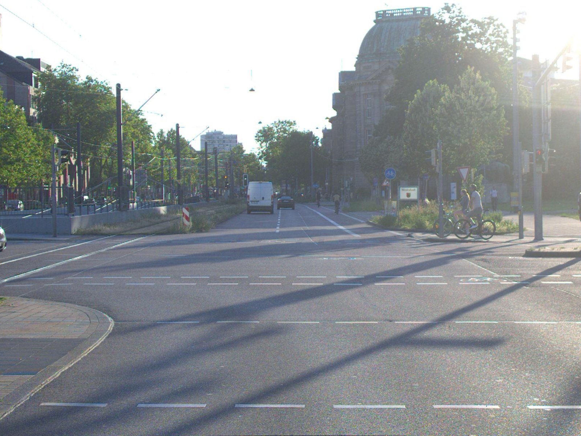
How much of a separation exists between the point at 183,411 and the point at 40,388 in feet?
4.93

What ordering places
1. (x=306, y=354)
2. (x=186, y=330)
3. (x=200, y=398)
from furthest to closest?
(x=186, y=330) > (x=306, y=354) > (x=200, y=398)

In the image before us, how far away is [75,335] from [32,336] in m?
0.46

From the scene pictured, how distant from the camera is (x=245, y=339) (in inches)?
526

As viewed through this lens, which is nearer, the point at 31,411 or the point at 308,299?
the point at 31,411

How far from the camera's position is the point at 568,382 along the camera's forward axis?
33.9ft

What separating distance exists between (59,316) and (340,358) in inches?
198

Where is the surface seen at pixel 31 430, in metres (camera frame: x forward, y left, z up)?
(8.12, 1.68, -1.37)

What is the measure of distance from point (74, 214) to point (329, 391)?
1545 inches

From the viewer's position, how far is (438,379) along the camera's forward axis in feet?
34.2

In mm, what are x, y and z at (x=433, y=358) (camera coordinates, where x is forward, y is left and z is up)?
(11668, -1345, -1307)

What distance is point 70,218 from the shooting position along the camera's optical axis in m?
47.7

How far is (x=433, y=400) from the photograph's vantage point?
9329 mm

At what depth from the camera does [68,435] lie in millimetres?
7921

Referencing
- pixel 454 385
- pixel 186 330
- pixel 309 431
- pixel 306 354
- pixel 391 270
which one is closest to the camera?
pixel 309 431

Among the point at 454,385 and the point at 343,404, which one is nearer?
the point at 343,404

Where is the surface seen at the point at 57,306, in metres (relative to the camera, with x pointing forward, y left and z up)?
(16.90, 3.15, -1.19)

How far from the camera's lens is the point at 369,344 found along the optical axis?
12.8 m

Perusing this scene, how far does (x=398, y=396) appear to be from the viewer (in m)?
9.48

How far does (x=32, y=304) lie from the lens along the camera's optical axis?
1738 centimetres

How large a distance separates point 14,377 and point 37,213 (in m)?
38.4

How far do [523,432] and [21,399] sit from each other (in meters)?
3.66

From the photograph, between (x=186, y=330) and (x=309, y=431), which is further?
(x=186, y=330)
